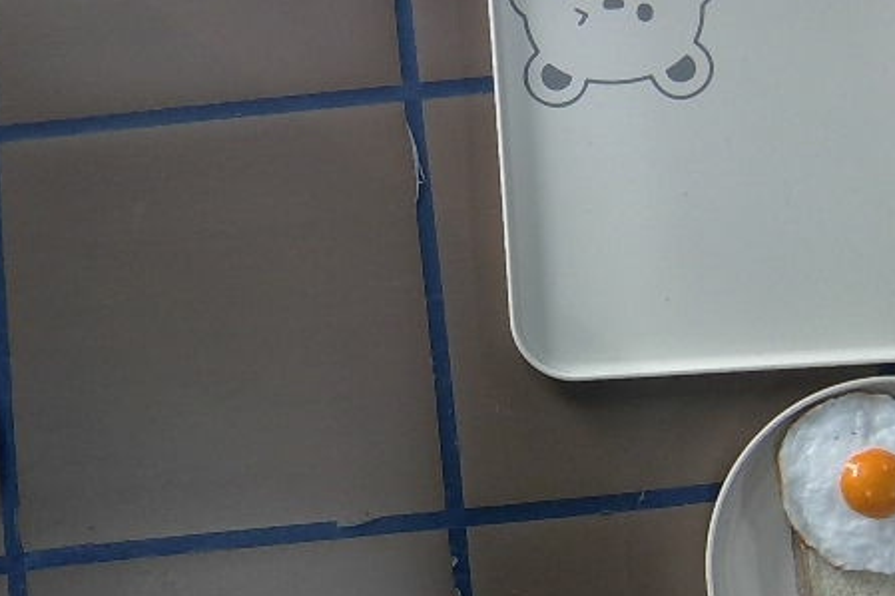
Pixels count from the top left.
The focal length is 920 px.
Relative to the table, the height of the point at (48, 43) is 0.0 cm.
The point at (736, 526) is 1.5 cm above the table.
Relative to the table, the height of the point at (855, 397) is 2.3 cm.
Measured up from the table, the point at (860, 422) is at 2.5 cm.
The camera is 50.4 cm above the table.
